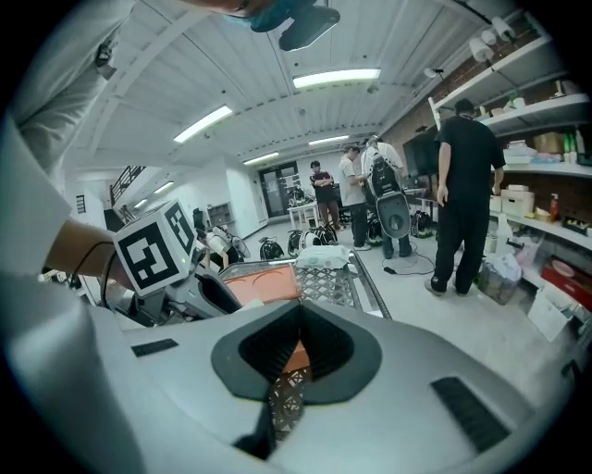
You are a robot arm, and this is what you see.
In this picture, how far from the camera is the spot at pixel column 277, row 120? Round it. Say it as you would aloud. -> Nine feet.
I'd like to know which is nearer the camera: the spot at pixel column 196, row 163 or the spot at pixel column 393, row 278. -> The spot at pixel column 393, row 278.
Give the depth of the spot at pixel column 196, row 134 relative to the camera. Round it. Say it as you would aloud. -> Eight feet.
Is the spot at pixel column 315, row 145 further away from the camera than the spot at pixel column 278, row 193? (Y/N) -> N.
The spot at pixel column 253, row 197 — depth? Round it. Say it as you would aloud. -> Sixteen feet.
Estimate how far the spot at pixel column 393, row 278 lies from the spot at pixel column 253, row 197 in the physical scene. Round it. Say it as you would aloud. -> Sixteen feet.
